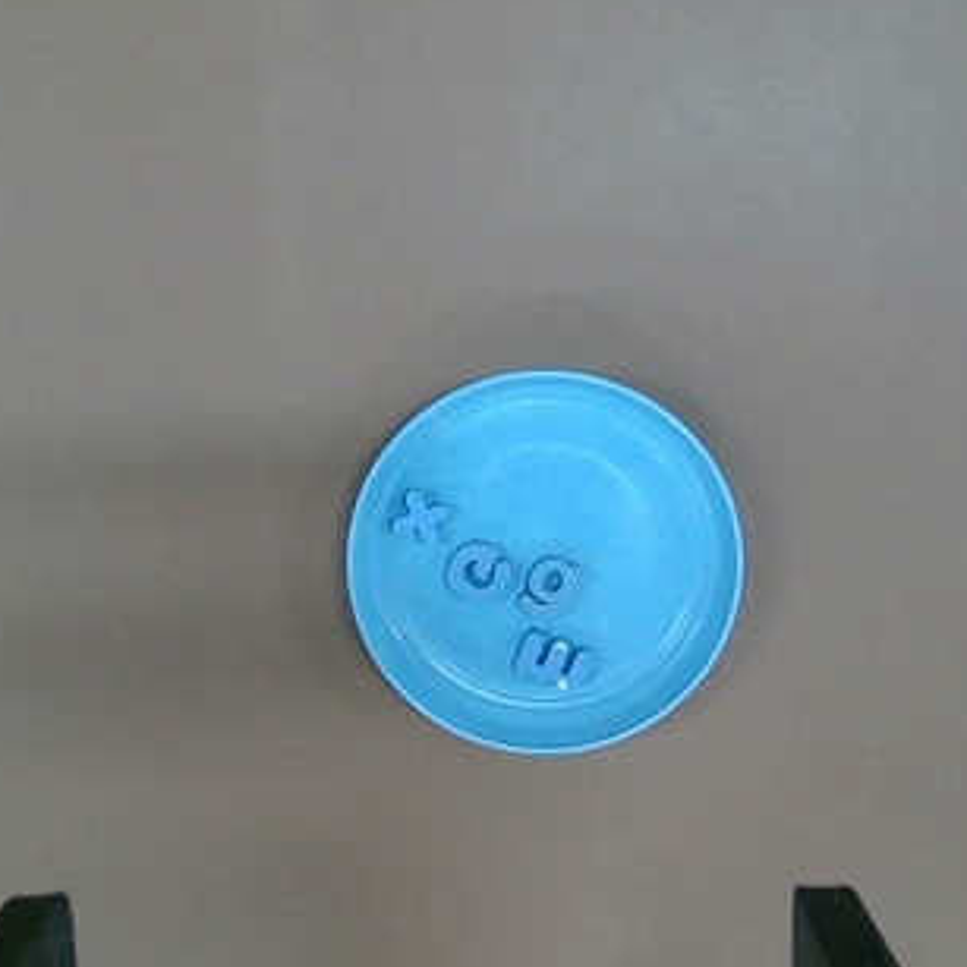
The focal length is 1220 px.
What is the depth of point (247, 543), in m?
0.636
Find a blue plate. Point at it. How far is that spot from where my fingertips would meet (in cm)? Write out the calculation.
Where the fingertips would meet: at (433, 911), depth ≈ 16.4 cm
Blue plate: at (546, 543), depth ≈ 62.8 cm
Forward = object depth - fingertip depth = 62.8 - 16.4 = 46.4 cm
Right of the fingertips ≈ 2.8 cm
Down from the fingertips ≈ -2.1 cm
Straight-line distance = √(forward² + right² + down²) = √(46.4² + 2.8² + (-2.1)²) = 46.5 cm
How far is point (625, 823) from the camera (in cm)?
65.8
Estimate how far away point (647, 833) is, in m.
0.658
